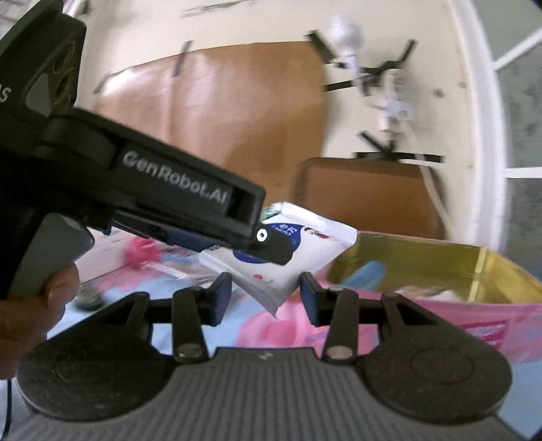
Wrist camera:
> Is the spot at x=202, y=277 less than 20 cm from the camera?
No
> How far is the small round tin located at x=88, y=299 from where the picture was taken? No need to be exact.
That's 26 cm.
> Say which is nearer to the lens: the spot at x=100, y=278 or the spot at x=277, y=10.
I'd say the spot at x=100, y=278.
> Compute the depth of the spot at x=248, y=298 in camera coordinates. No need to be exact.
I'd say 34 cm.
